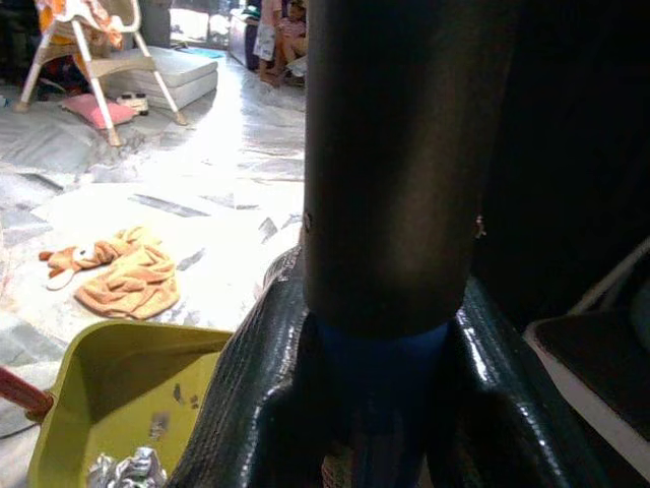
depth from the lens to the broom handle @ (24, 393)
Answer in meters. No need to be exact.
Its depth is about 0.46 m.
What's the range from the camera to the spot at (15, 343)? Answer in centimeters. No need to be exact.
About 101 cm.
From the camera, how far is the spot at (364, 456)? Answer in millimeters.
The camera is 69 mm from the spot at (364, 456).
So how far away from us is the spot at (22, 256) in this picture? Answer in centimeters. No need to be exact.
Depth: 126 cm.
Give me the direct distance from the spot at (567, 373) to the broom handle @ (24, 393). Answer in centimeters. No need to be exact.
About 78 cm, straight-line.
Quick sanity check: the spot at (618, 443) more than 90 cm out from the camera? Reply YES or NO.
NO
